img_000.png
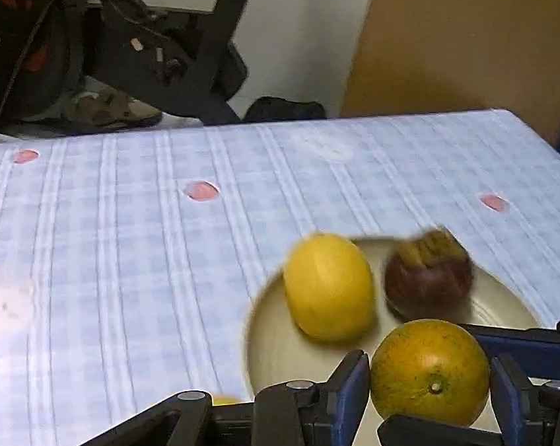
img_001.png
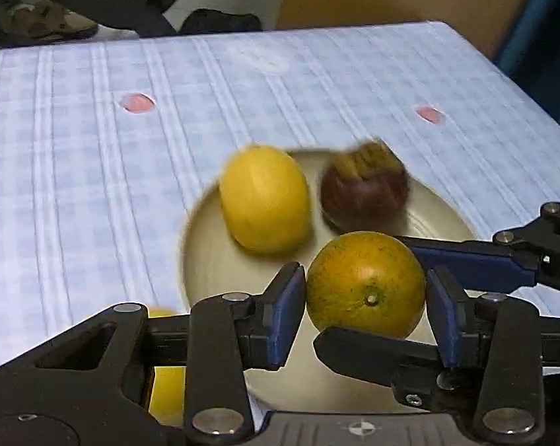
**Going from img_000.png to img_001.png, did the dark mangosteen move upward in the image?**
yes

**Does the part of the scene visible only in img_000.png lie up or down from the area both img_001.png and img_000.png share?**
up

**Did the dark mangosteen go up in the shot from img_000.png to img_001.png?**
yes

